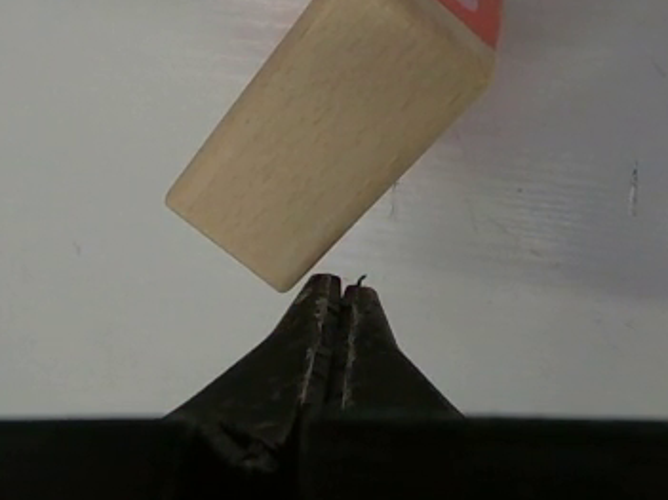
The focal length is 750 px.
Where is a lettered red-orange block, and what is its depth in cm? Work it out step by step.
Location: (387, 56)
Edges: (280, 43), (420, 152)
Apparent span = √((420 - 280)² + (152 - 43)²) = 177 px
True span ≈ 2.8 cm
Depth = focal length × true span / apparent span = 750 × 2.8 / 177 = 11.9 cm
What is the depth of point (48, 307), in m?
0.262
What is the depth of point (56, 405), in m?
0.286
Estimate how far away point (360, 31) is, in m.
0.115
